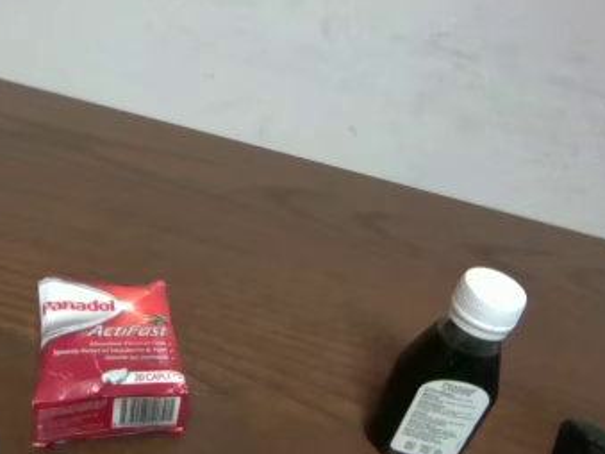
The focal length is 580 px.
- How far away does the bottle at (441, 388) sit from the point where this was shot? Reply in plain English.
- The bottle at (441, 388) sits 0.276 meters from the camera.
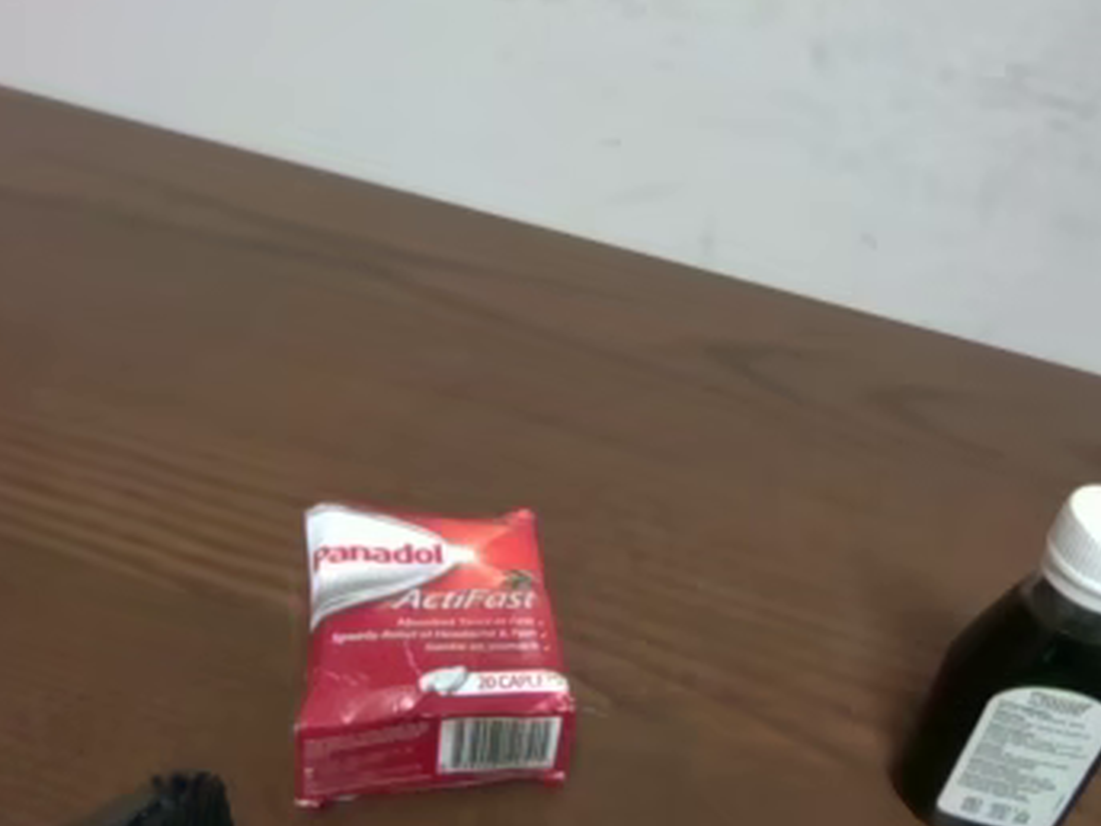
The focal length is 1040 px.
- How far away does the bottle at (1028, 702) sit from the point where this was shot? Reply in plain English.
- The bottle at (1028, 702) sits 0.276 meters from the camera.
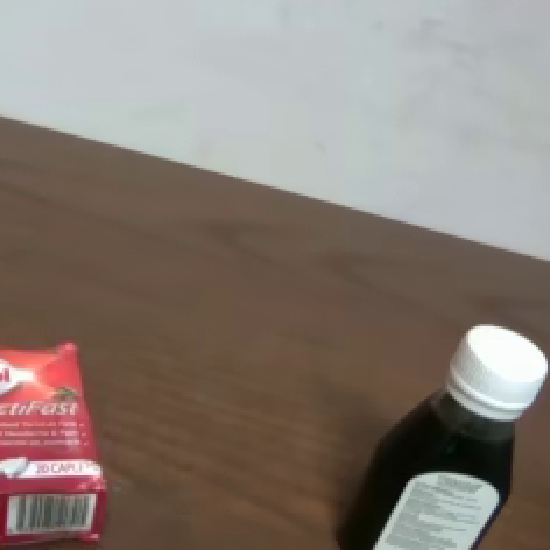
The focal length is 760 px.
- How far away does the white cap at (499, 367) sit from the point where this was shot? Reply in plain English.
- The white cap at (499, 367) sits 0.255 meters from the camera.
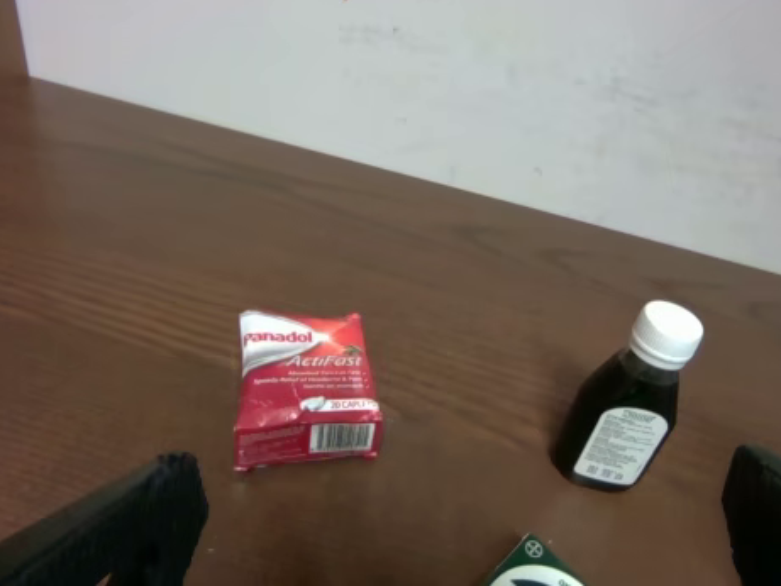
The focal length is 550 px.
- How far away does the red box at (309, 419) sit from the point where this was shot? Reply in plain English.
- The red box at (309, 419) sits 0.265 meters from the camera.
